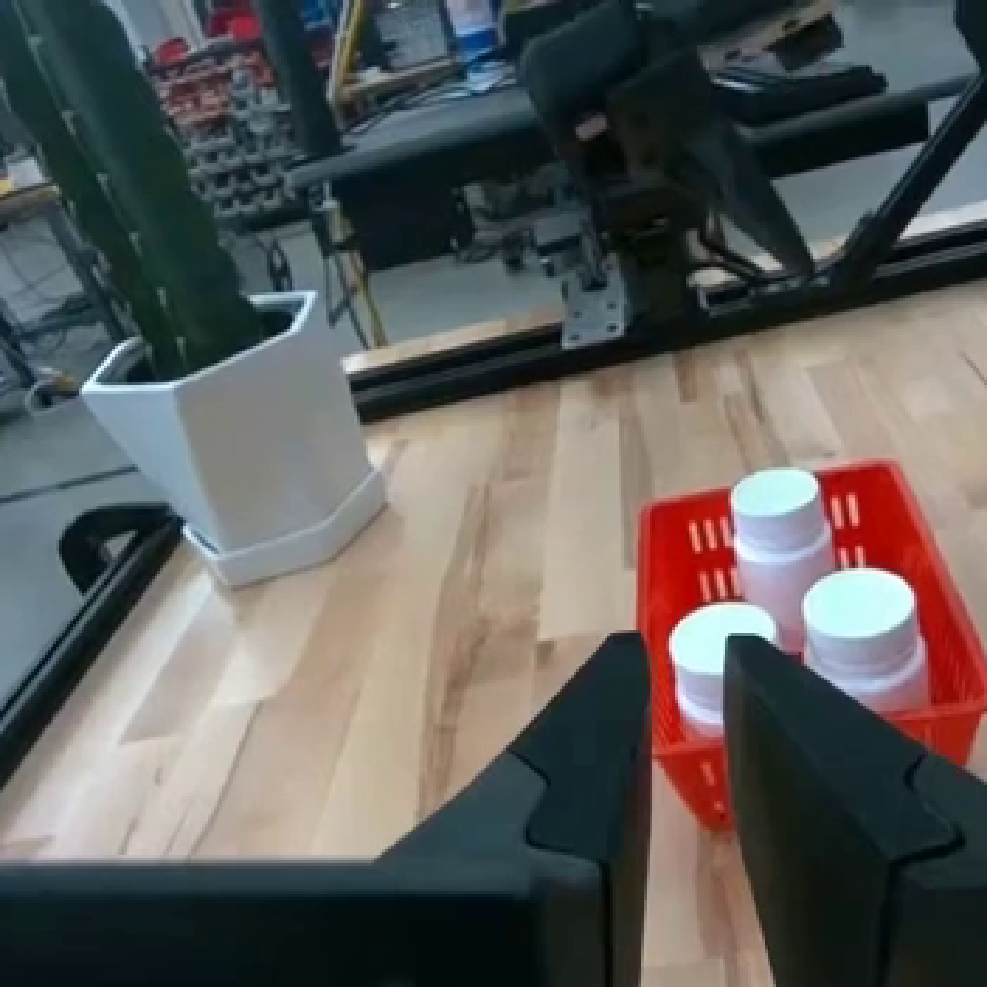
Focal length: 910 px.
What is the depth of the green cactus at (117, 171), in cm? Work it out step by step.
Actual span ≈ 6.3 cm
Edge pixels: (66, 197), (175, 143)
Span in the image = √((175 − 66)² + (197 − 143)²) = 122 px
Depth = focal length × actual span / span in the image = 910 × 6.3 / 122 = 47.0 cm
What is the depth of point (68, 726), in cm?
47.7
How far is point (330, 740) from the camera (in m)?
0.419
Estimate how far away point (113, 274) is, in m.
0.502
